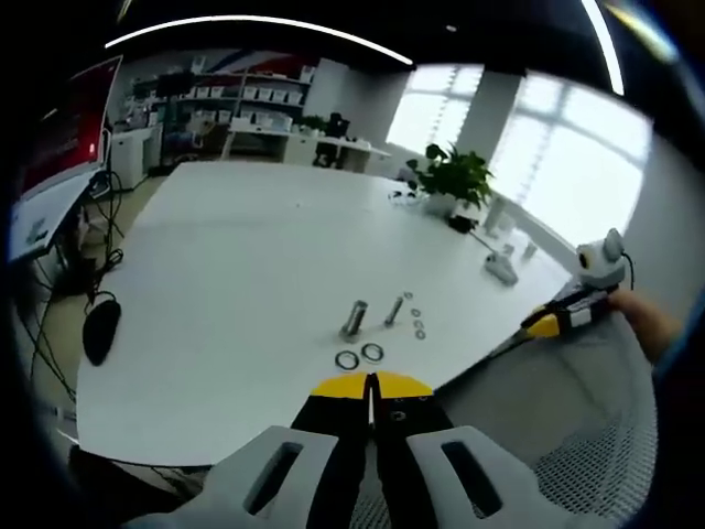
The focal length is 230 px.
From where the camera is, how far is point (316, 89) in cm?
392.1

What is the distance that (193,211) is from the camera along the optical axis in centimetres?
48.5

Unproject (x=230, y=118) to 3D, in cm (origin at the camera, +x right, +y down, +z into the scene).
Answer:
(-279.9, -308.0, 344.8)

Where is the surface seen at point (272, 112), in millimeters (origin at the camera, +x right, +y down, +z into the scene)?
(-1988, -3278, 3830)

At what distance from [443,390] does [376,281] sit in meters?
0.257

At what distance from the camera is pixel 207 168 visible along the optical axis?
77.9 cm

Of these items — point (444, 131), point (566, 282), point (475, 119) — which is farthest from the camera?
point (444, 131)

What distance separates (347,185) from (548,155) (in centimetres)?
248.3

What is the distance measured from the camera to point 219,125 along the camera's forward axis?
11.111ft

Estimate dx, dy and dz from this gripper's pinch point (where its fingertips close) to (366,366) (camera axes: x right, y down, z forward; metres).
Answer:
(0.002, 0.088, 0.185)

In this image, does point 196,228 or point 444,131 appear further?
point 444,131

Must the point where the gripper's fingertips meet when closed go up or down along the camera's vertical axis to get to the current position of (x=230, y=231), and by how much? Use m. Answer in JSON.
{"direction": "up", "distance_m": 0.133}

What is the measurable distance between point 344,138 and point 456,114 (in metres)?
1.885

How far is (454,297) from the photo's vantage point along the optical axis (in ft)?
1.736

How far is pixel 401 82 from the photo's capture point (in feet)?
11.777

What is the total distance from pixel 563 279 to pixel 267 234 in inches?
63.85

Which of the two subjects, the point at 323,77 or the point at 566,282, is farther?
the point at 323,77

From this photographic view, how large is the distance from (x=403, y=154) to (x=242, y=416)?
171.52 inches

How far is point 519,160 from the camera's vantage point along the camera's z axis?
216.9 centimetres

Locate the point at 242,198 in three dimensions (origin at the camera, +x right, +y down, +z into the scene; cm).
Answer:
(-37.9, -21.2, 62.0)

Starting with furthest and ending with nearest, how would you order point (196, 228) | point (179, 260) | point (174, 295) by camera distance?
point (196, 228)
point (179, 260)
point (174, 295)

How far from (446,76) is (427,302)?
432.5 cm

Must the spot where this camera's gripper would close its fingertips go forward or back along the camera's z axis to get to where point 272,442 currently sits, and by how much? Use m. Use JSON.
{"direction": "back", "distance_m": 0.075}

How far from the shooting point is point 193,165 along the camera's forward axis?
2.519 ft

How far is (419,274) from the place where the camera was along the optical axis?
0.563m

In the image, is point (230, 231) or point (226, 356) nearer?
point (226, 356)

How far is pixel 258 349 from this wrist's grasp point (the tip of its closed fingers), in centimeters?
21.5
